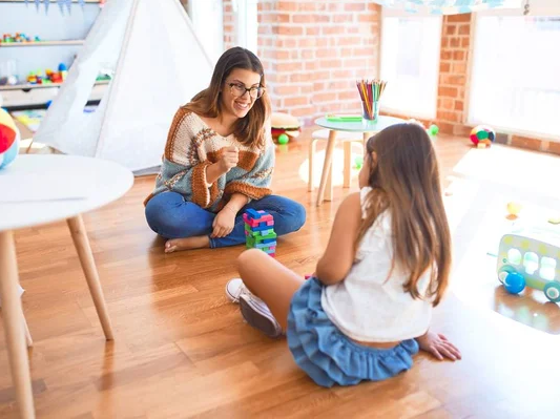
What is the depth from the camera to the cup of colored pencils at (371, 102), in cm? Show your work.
Edge pixels: (372, 79), (372, 121)
True size parallel to the image plane ≈ 15.0 cm
Size in the image = 121 − 79 = 42 px
Focal length ≈ 600 px
Depth = focal length × true size / size in the image = 600 × 15.0 / 42 = 214.3 cm
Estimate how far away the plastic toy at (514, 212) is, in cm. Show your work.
Edge pixels: (513, 201), (513, 220)
True size parallel to the image plane ≈ 6.9 cm
Size in the image = 220 − 201 = 19 px
Depth = focal length × true size / size in the image = 600 × 6.9 / 19 = 217.9 cm
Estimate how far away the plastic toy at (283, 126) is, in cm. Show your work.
Edge pixels: (282, 112), (282, 144)
True size parallel to the image plane ≈ 19.4 cm
Size in the image = 144 − 112 = 32 px
Depth = focal length × true size / size in the image = 600 × 19.4 / 32 = 363.8 cm
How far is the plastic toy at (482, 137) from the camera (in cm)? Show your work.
Edge pixels: (469, 136), (495, 136)
True size parallel to the image plane ≈ 15.0 cm
Size in the image = 495 − 469 = 26 px
Depth = focal length × true size / size in the image = 600 × 15.0 / 26 = 346.2 cm
